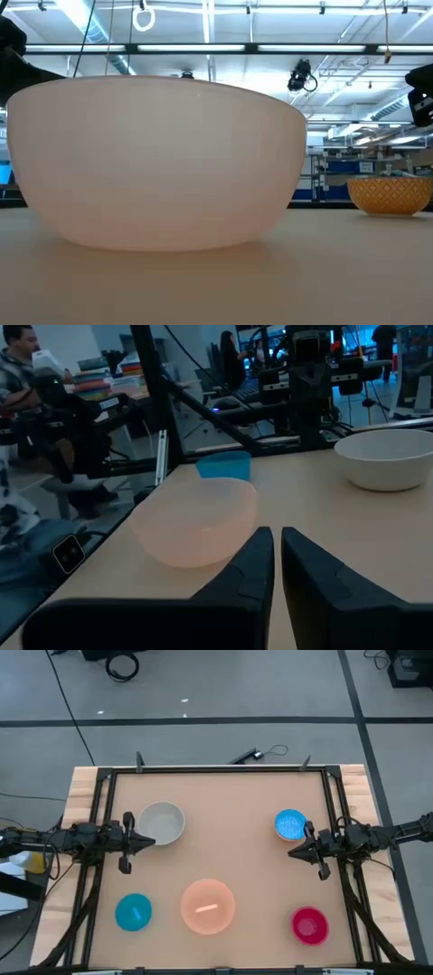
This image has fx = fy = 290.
The camera is separated from the point at (387, 505) by 40.1 cm.
In camera coordinates, the point at (422, 382) has a depth of 196.9 cm.
Along the camera's viewing axis, the point at (232, 564) is 7.4 cm out.
Depth comparison of the point at (314, 460) and the point at (88, 410): the farther is the point at (88, 410).
The camera sees the point at (249, 585) at a depth of 6.3 cm.
The distance between the camera and the point at (387, 469) comes out to 40.8 cm.
